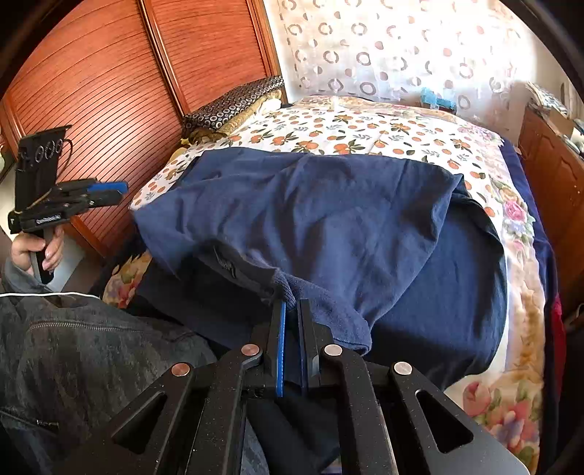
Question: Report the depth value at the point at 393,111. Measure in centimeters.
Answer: 104.5 cm

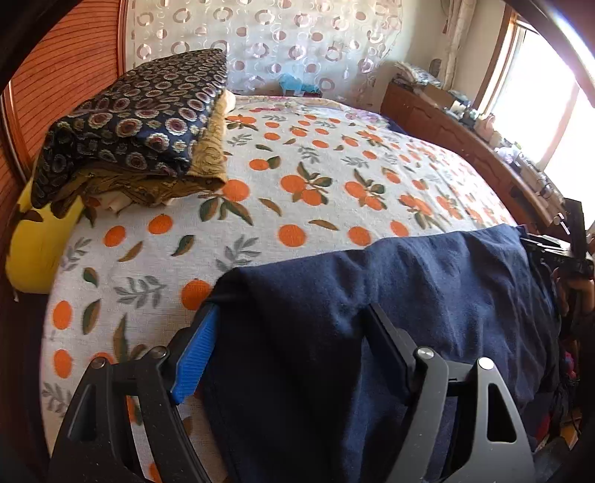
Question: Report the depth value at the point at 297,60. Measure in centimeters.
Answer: 139.8 cm

